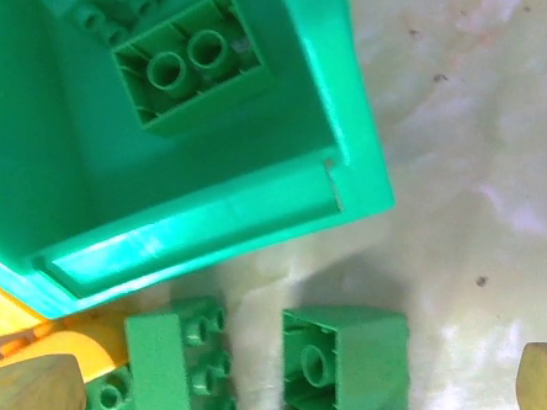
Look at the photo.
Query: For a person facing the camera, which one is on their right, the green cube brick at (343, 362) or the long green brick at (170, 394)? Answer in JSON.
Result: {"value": "the long green brick"}
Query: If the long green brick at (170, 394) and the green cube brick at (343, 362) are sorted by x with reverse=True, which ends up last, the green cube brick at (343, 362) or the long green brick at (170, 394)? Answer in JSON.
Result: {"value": "the long green brick"}
